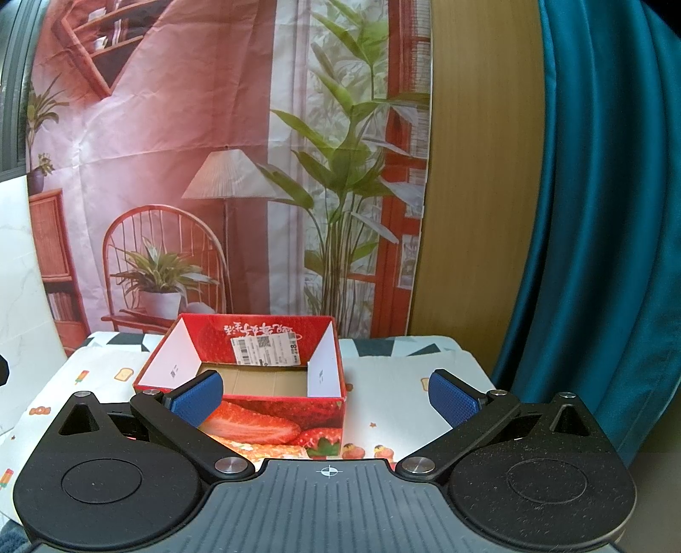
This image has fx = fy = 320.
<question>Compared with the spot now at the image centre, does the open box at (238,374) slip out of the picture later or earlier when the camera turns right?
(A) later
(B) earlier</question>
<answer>B</answer>
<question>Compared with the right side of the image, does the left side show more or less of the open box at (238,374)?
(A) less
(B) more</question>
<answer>B</answer>
